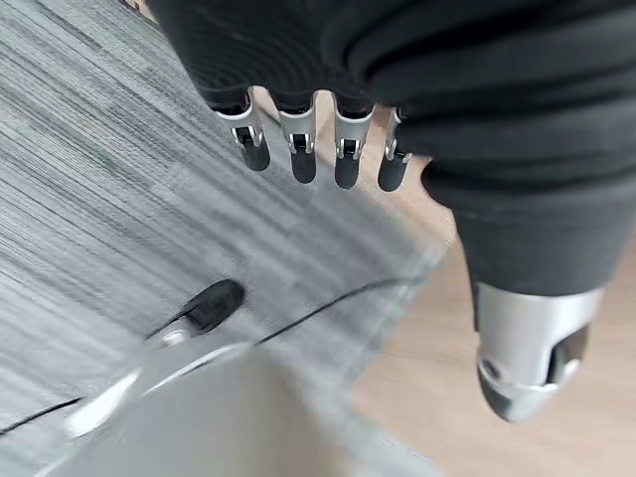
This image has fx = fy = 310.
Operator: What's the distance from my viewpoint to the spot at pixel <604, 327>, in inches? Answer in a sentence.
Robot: I'd estimate 16 inches.
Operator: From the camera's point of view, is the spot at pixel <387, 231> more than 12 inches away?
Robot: Yes
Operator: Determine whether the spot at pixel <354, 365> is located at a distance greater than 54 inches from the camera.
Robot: No
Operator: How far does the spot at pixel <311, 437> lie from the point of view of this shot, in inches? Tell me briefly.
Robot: Around 8 inches.
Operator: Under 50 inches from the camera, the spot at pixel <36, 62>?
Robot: Yes
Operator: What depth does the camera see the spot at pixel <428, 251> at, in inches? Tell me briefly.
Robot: Close to 30 inches.
